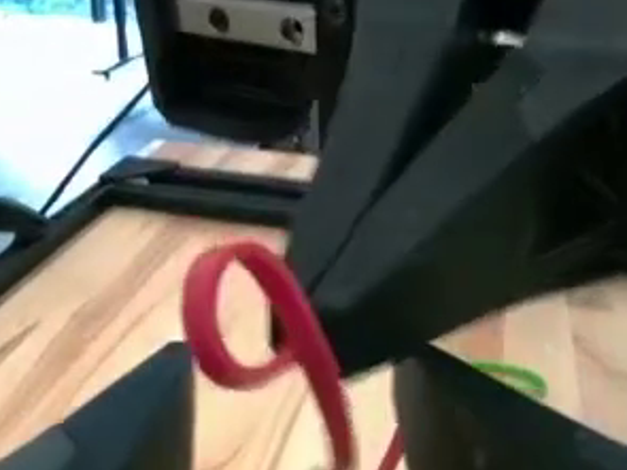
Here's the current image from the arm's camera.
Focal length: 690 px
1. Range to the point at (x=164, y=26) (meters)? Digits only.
0.163
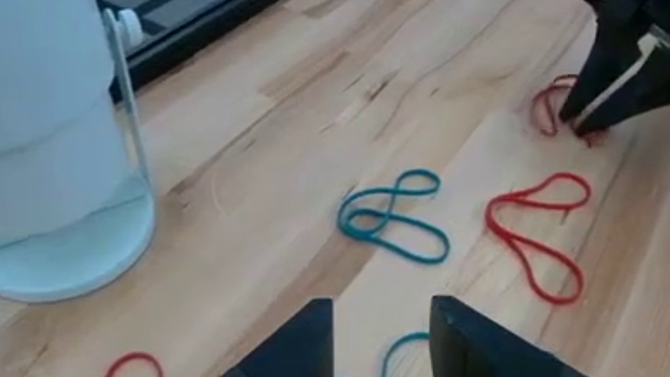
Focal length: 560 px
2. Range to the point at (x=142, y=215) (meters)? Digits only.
0.324
